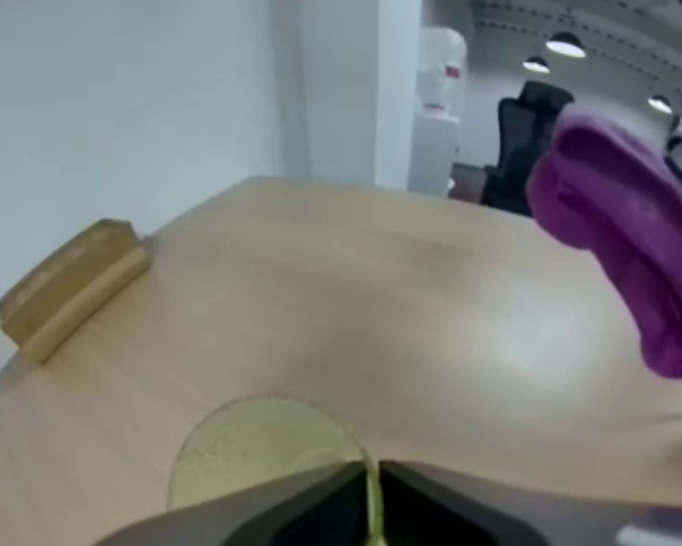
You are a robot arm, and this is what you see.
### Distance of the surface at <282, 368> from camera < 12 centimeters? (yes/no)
no

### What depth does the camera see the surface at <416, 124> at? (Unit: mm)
1205 millimeters

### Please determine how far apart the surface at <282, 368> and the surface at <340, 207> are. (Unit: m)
0.363 meters

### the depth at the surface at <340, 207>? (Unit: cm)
51.9 centimeters

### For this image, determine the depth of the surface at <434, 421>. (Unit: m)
0.179 meters

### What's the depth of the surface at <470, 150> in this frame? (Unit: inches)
111.4 inches

